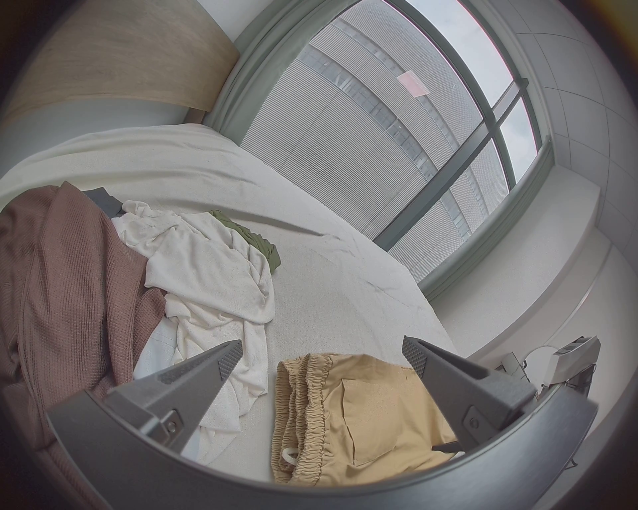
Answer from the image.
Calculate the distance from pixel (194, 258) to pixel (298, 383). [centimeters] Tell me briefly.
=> The estimated distance from pixel (298, 383) to pixel (194, 258) is 19.1cm.
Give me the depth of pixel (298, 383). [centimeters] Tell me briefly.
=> The estimated depth of pixel (298, 383) from the camera is 16.2cm.
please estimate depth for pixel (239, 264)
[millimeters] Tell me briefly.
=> Looking through the camera, pixel (239, 264) is about 226mm away.
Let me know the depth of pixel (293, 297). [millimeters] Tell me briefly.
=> From the viewpoint of this photo, pixel (293, 297) is 320mm away.
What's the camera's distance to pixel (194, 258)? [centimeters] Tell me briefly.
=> Seen from the camera, pixel (194, 258) lies at a depth of 18.3cm.
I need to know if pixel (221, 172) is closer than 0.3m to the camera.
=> No
